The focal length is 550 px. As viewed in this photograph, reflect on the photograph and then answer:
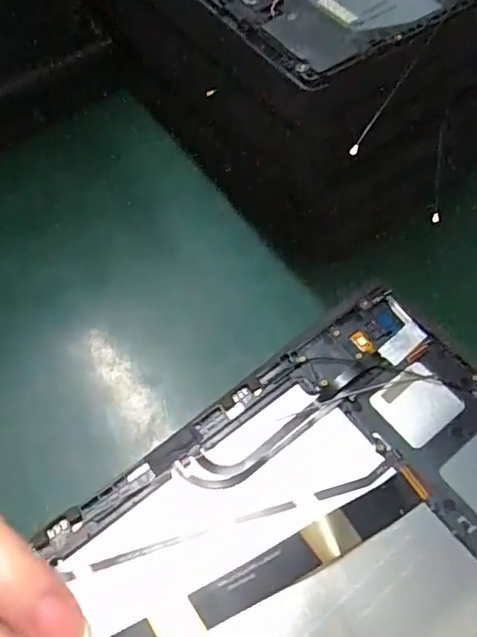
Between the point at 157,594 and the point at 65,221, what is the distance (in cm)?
82.1

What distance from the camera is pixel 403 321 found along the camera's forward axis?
26.2 centimetres

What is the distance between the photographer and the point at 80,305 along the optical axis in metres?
1.11

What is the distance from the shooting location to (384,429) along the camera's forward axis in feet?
0.77

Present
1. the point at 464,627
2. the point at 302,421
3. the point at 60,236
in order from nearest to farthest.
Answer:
the point at 464,627
the point at 302,421
the point at 60,236

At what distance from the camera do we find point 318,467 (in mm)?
228

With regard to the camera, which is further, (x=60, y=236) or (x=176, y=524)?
(x=60, y=236)

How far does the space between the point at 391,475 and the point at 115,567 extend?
0.11 meters

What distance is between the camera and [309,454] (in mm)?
231

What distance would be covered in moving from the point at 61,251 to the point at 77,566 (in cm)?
84.9

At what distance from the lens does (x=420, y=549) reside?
214 mm

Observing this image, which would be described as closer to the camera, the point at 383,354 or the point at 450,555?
the point at 450,555

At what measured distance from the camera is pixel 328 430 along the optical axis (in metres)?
0.24

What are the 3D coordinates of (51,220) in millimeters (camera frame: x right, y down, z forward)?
(-323, -170, 930)

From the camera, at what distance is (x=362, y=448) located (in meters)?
0.23

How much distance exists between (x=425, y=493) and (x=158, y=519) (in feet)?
0.34

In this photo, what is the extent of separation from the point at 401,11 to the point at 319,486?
0.19 m

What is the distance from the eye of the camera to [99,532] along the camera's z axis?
21.5cm

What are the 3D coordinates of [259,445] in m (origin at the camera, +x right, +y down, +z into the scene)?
(0.008, 0.051, 0.232)

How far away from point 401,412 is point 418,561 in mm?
56

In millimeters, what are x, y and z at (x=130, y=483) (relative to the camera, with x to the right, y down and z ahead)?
(-43, 65, 224)

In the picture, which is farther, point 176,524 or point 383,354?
point 383,354

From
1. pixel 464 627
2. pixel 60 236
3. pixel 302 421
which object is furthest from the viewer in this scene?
pixel 60 236
